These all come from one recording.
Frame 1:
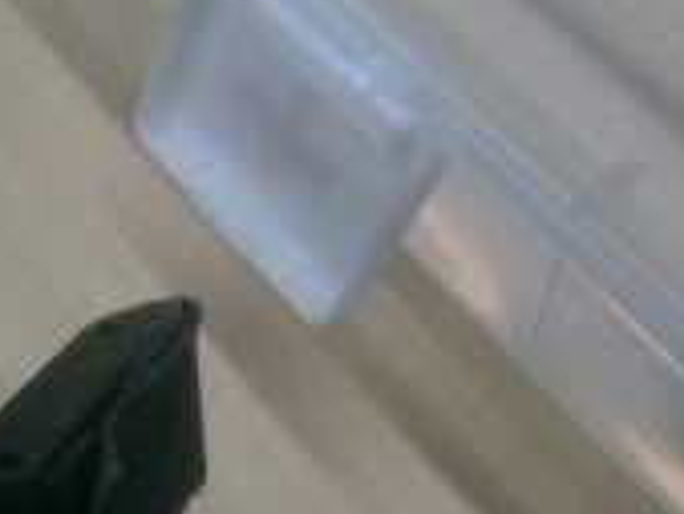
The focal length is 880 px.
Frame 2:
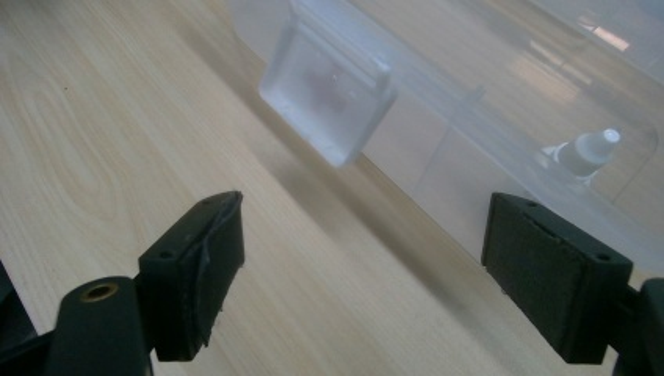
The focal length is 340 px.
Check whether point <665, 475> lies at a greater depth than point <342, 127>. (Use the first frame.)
Yes.

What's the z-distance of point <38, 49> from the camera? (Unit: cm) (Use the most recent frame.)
27 centimeters, roughly.

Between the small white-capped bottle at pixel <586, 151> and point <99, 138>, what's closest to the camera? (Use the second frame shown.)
I'd say the small white-capped bottle at pixel <586, 151>.

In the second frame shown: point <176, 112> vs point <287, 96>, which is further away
Point <176, 112> is deeper.

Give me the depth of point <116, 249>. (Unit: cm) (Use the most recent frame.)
It's roughly 20 centimeters from the lens.

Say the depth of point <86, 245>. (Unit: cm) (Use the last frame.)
It's 21 centimeters away.

